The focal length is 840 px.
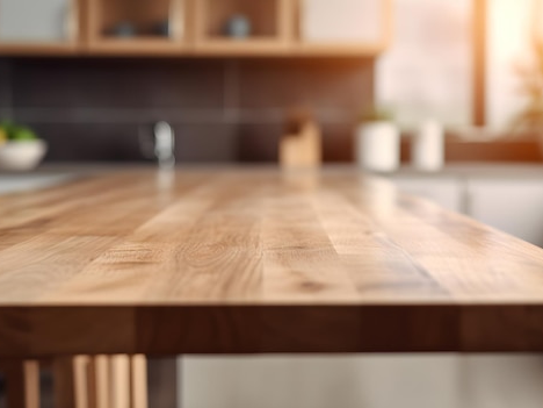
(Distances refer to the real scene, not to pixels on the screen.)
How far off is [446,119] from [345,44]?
85 centimetres

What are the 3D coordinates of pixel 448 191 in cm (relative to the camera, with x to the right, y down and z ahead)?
(79, -6, 372)

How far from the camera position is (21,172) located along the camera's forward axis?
380 centimetres

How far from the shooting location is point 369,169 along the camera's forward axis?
154 inches

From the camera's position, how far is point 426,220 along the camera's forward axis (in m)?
1.35

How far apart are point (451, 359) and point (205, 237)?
85.9 inches

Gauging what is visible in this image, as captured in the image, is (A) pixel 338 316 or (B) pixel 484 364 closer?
(A) pixel 338 316

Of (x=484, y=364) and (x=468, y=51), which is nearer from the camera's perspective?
(x=484, y=364)

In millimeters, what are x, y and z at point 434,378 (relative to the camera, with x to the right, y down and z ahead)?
(563, 601, 2883)

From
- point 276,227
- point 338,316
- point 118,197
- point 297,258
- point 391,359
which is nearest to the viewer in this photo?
point 338,316

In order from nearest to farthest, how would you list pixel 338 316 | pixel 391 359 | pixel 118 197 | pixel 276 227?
pixel 338 316, pixel 276 227, pixel 118 197, pixel 391 359

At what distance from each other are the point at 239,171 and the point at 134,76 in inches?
39.8

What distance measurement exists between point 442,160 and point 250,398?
6.71 ft

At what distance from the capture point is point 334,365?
296 cm

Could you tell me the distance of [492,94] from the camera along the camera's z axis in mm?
4449

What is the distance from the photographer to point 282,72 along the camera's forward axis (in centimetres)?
438

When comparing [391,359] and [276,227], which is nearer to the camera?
[276,227]

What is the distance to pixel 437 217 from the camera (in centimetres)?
139

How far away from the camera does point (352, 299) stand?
27.8 inches

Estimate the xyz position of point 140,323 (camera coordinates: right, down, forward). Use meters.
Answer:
(-0.11, 0.10, 0.69)

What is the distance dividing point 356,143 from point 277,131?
44 cm

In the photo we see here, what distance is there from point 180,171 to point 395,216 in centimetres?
242

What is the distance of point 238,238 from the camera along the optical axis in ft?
3.69
